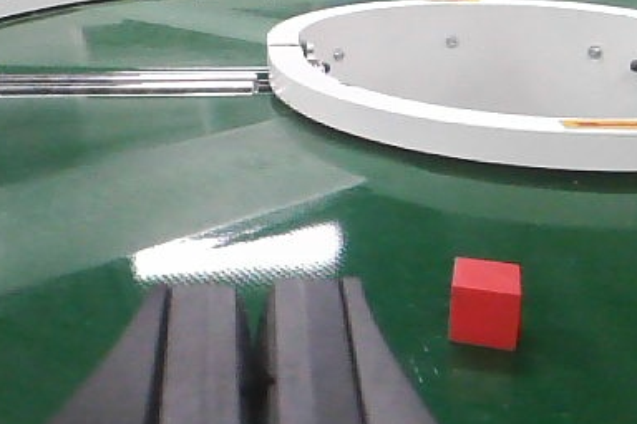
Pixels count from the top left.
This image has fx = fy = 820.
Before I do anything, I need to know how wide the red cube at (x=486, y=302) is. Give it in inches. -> 1.4in
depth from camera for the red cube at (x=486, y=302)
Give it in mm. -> 445mm
